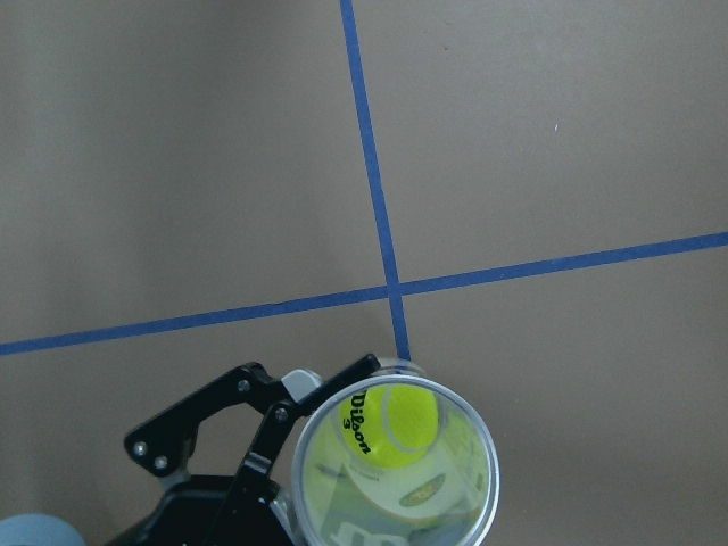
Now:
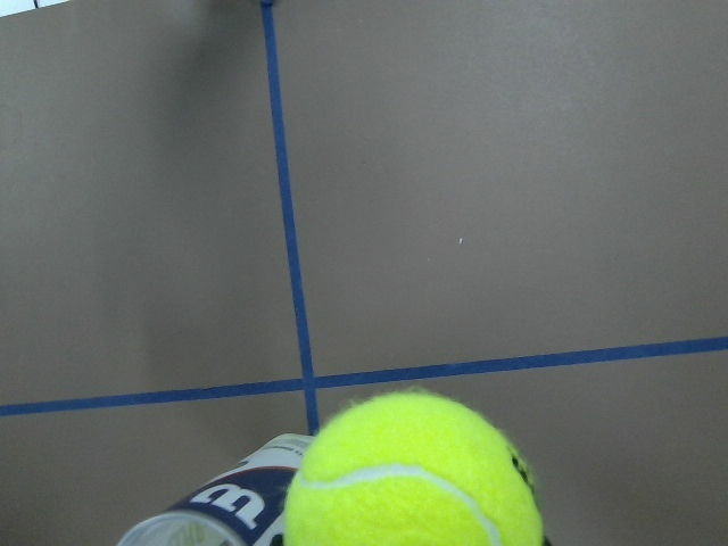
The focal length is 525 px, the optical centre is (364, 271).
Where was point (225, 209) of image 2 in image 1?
[290, 106]
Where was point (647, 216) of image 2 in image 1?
out of view
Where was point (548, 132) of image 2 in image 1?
out of view
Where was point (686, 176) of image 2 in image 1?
out of view
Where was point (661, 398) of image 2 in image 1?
out of view
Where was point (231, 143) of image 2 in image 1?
[293, 34]
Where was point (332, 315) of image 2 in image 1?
[417, 215]
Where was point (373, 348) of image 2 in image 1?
[465, 248]
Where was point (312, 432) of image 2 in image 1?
[401, 342]
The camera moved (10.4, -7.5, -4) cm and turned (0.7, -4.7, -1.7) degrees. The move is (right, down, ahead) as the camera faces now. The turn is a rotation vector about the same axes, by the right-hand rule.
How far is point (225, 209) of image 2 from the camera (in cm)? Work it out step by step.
Match in image 1: (290, 106)
Lens distortion: small
Corrected for the turn = (290, 106) rotated by (-0.7, 4.7, 1.7) degrees = (338, 113)
Parallax in x = 338 - 225 = 113 px
Pixels from centre = 338 - 364 = -26 px
Depth = (focal length * move right - pixels from centre * move ahead) / parallax = (525 * 10.4 - (-26) * (-4)) / 113 = (5460 - 104) / 113 = 5356 / 113 = 47.4 cm
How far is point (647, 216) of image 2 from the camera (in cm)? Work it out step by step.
Match in image 1: out of view, so can't triangulate
Estimated depth ≈ 41.3 cm
